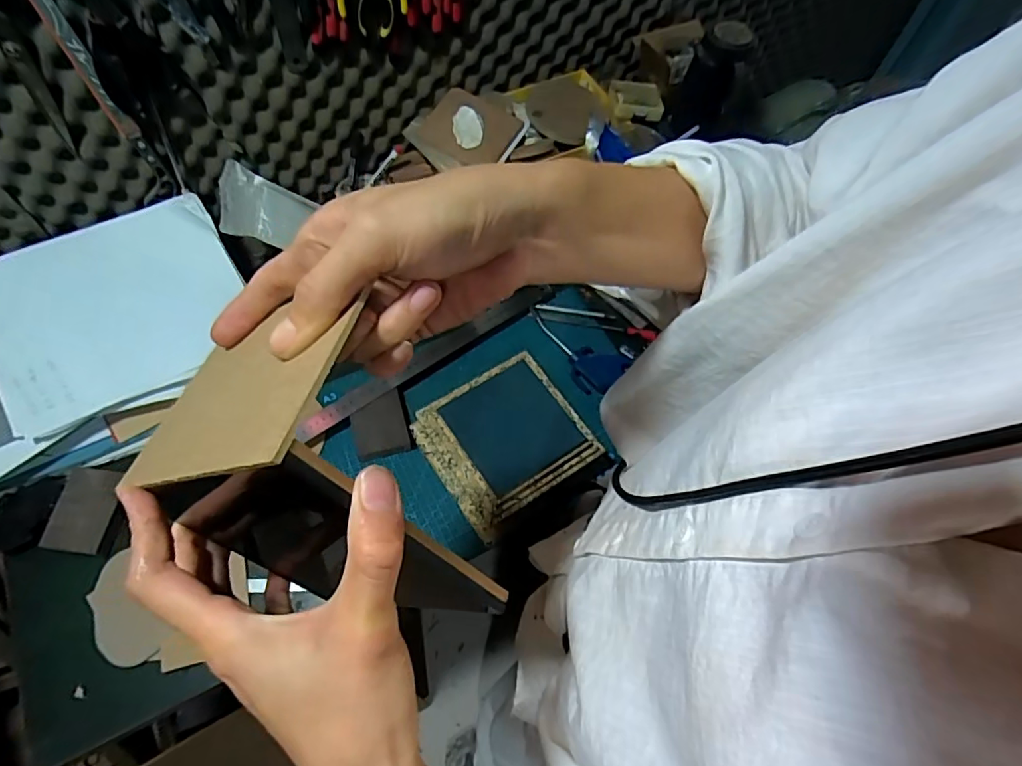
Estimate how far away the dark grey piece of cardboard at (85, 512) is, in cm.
63.9
